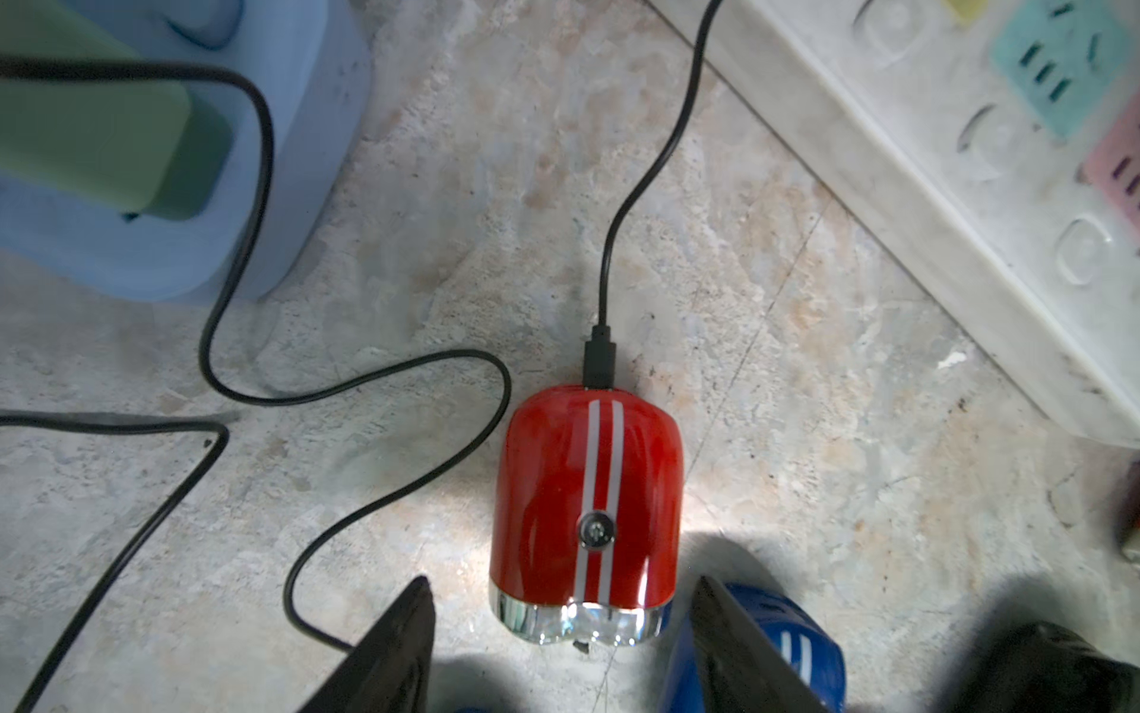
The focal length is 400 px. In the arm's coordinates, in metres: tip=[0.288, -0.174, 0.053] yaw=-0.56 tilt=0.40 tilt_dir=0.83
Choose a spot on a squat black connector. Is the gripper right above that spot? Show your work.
Squat black connector: at (599, 361)
Spot straight below the gripper: (561, 576)
Offset right in the picture: about 0.013 m
Offset up in the picture: about 0.049 m
Picture right, in the arm's axes = (cos(yaw), sin(yaw)) = (cos(-0.56), sin(-0.56)) = (0.847, -0.531)
Picture up, in the arm's axes = (-sin(yaw), cos(yaw)) = (0.531, 0.847)
Move = offset right * picture right + offset up * picture up = 0.013 * (0.847, -0.531) + 0.049 * (0.531, 0.847) = (0.037, 0.035) m
New position = tip + move = (0.288, -0.174) + (0.037, 0.035) = (0.325, -0.139) m
Length of the move = sqrt(0.037^2 + 0.035^2) = 0.051 m
Lined up (within 0.02 m)? 0.051 >= 0.02, so no
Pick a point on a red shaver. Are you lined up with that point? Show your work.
Red shaver: at (585, 494)
Spot straight below the gripper: (561, 576)
Offset right in the picture: about 0.007 m
Offset up in the picture: about 0.020 m
Picture right, in the arm's axes = (cos(yaw), sin(yaw)) = (cos(-0.56), sin(-0.56)) = (0.847, -0.531)
Picture up, in the arm's axes = (-sin(yaw), cos(yaw)) = (0.531, 0.847)
Move = offset right * picture right + offset up * picture up = 0.007 * (0.847, -0.531) + 0.020 * (0.531, 0.847) = (0.017, 0.013) m
New position = tip + move = (0.288, -0.174) + (0.017, 0.013) = (0.305, -0.161) m
Length of the move = sqrt(0.017^2 + 0.013^2) = 0.021 m
Lined up (within 0.02 m)? 0.021 >= 0.02, so no
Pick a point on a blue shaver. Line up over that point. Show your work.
Blue shaver: at (820, 656)
Spot straight below the gripper: (561, 576)
Offset right in the picture: about 0.080 m
Offset up in the picture: about -0.036 m
Picture right, in the arm's axes = (cos(yaw), sin(yaw)) = (cos(-0.56), sin(-0.56)) = (0.847, -0.531)
Picture up, in the arm's axes = (-sin(yaw), cos(yaw)) = (0.531, 0.847)
Move = offset right * picture right + offset up * picture up = 0.080 * (0.847, -0.531) + (-0.036) * (0.531, 0.847) = (0.049, -0.073) m
New position = tip + move = (0.288, -0.174) + (0.049, -0.073) = (0.337, -0.247) m
Length of the move = sqrt(0.049^2 + (-0.073)^2) = 0.088 m
Lined up before the move (within 0.02 m)? 0.088 >= 0.02, so no
